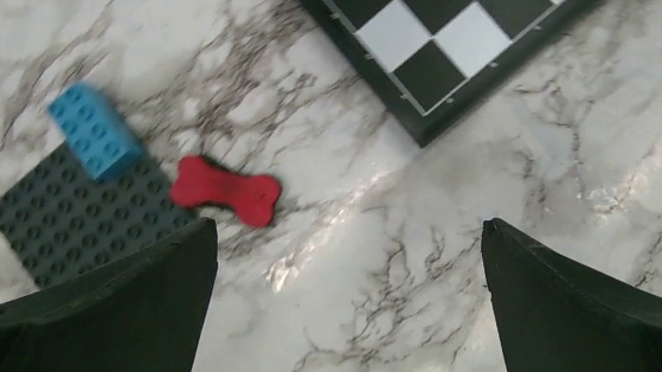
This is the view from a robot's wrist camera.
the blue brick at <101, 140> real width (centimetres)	3.9
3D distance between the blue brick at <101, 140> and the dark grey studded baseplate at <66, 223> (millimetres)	74
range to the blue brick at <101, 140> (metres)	0.316
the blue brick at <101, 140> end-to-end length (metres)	0.066
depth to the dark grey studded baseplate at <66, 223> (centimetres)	33.8
